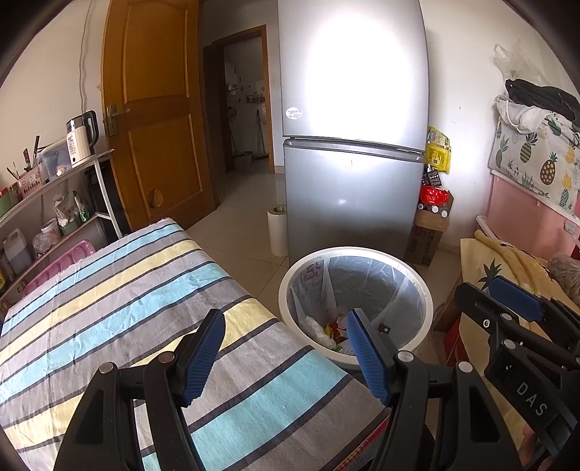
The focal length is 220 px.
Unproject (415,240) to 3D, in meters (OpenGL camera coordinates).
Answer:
(0.663, 0.068, -1.015)

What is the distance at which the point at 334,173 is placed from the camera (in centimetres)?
69.1

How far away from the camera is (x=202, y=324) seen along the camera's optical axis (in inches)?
3.82

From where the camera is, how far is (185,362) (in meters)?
0.070

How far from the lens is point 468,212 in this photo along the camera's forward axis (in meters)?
0.959

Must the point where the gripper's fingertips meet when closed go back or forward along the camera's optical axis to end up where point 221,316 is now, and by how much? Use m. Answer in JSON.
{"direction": "back", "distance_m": 0.021}

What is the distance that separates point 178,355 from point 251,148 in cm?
384.0

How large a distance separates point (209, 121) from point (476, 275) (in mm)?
3029

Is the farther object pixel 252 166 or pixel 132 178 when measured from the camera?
pixel 252 166

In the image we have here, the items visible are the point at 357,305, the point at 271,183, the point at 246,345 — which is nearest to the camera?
the point at 246,345

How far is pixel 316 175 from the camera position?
727 mm

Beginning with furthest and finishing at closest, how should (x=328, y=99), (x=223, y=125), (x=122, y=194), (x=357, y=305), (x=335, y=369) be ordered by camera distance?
(x=223, y=125) → (x=122, y=194) → (x=328, y=99) → (x=357, y=305) → (x=335, y=369)

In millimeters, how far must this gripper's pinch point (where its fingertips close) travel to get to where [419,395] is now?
91

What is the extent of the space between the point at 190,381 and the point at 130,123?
139.9 cm

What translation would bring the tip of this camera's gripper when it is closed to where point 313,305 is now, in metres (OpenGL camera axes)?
(0.053, -0.069, -0.307)

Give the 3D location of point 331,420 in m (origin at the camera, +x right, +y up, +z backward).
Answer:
(0.037, -0.139, -0.145)

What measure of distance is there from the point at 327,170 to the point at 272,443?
72.5 centimetres

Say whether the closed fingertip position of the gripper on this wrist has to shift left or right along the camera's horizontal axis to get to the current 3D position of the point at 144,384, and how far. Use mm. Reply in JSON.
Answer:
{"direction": "left", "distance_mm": 47}

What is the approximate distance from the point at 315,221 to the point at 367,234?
199 millimetres

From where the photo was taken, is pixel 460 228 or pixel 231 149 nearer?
pixel 460 228

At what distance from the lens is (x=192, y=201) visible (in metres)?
1.513

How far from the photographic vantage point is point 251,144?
3.390 metres

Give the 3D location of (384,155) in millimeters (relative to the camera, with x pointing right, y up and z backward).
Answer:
(298, 300, -589)

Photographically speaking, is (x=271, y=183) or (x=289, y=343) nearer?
(x=289, y=343)

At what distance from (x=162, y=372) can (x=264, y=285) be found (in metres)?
0.975

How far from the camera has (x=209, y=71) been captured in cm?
202.5

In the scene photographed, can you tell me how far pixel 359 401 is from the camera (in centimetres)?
15.6
